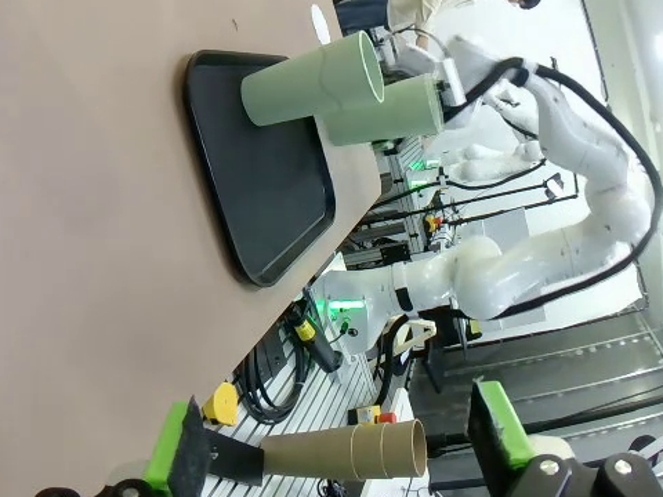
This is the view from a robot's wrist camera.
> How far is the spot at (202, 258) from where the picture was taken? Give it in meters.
About 0.448 metres.
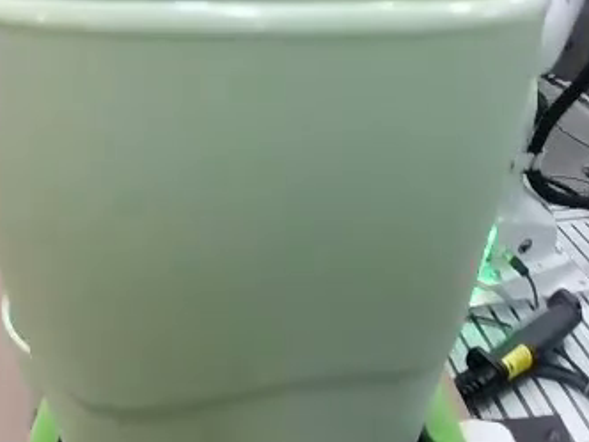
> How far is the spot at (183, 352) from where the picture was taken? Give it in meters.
About 0.069 metres.
